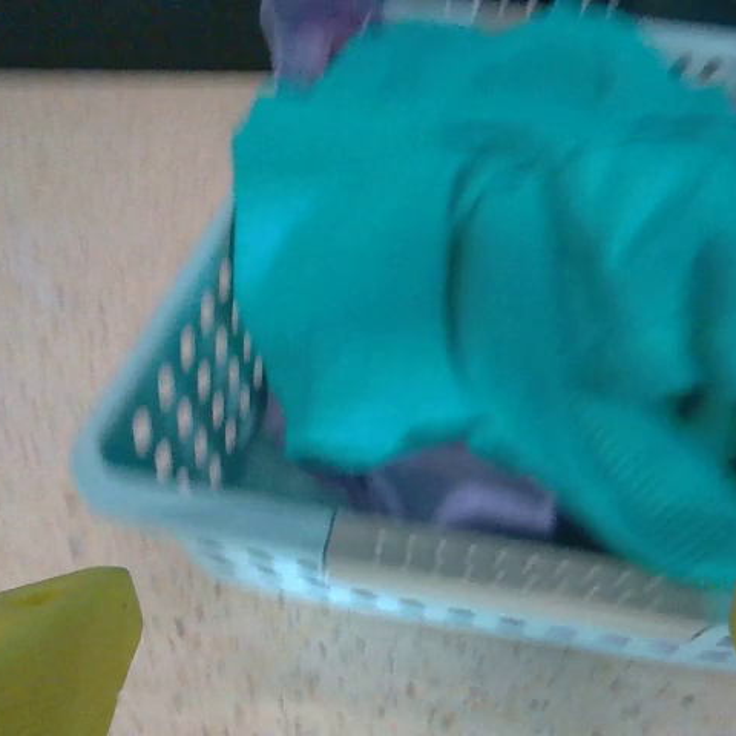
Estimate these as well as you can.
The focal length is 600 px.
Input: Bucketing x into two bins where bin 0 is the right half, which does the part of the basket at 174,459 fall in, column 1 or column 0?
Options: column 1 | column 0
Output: column 1
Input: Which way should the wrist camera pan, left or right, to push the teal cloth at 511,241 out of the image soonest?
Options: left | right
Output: left
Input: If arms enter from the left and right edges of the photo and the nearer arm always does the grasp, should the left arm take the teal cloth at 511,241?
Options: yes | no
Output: no
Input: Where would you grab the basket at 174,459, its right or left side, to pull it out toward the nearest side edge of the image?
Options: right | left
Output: left
